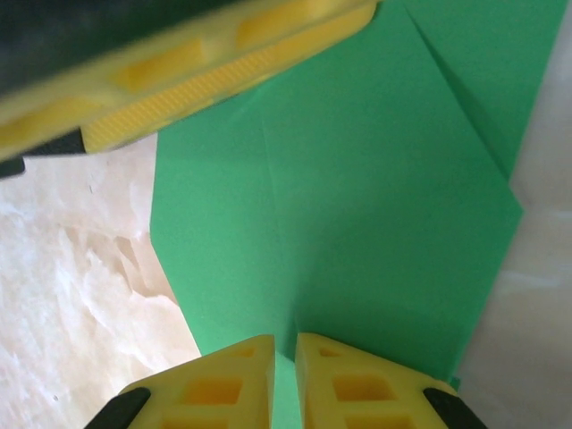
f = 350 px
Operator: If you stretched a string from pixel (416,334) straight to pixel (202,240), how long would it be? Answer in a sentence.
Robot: From pixel (416,334) to pixel (202,240) it is 6.4 cm.
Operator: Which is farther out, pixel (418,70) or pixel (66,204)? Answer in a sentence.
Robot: Of pixel (418,70) and pixel (66,204), the more remote from the camera is pixel (66,204).
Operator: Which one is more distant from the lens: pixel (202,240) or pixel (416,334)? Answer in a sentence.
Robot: Of the two, pixel (202,240) and pixel (416,334), the farther is pixel (202,240).
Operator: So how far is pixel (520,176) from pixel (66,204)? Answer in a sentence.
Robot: Pixel (520,176) and pixel (66,204) sit about 15.6 cm from each other.
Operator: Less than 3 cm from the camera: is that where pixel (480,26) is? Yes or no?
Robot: No
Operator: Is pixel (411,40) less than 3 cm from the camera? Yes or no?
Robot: No
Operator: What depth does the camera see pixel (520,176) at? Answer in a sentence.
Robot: From the lens, pixel (520,176) is about 6.2 cm away.
